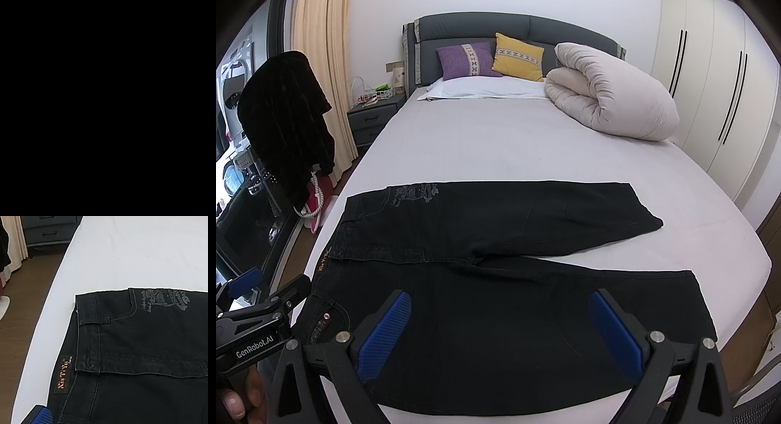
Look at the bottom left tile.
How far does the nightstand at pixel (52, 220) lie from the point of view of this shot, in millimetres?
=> 1693
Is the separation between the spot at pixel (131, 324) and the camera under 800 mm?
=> yep
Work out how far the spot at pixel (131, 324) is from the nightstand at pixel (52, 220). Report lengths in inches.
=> 63.5
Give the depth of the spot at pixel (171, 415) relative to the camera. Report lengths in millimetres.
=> 291
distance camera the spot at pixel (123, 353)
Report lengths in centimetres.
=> 38.1
